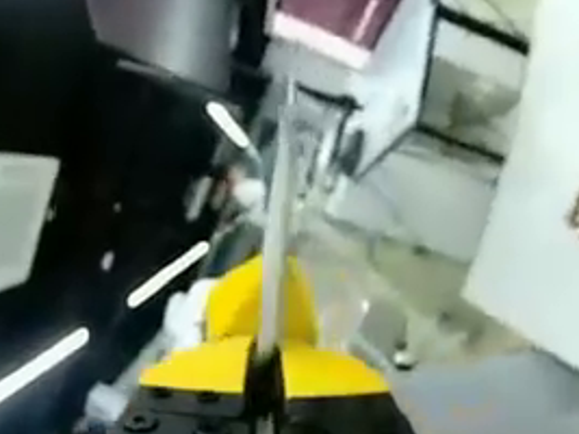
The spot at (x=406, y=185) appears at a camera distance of 1.78 m.
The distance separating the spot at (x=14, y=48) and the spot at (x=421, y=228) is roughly 2.41 m.
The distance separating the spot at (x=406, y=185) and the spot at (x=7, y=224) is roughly 2.23 m.
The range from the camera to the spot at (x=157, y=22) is 0.83 m.
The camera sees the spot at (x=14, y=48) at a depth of 2.22 m.
